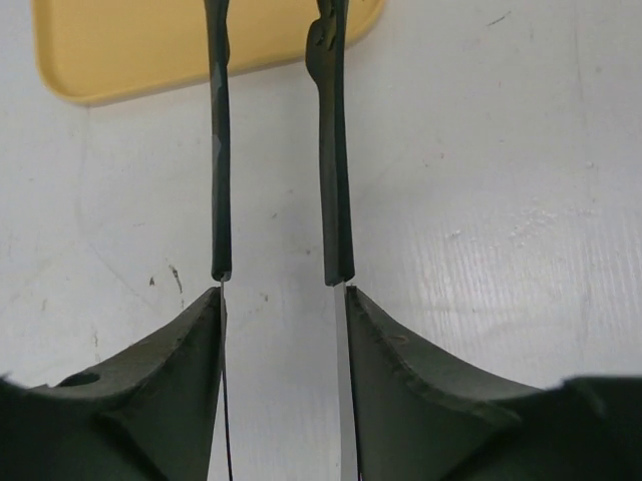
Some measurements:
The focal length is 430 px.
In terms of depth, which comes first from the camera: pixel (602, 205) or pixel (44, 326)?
pixel (602, 205)

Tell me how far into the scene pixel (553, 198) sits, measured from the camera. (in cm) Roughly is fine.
23

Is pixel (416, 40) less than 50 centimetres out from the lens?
yep

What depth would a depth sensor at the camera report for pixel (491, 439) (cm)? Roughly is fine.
5

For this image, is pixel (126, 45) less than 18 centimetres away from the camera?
nope

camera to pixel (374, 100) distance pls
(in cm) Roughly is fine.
25

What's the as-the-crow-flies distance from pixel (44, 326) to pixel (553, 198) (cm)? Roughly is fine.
31

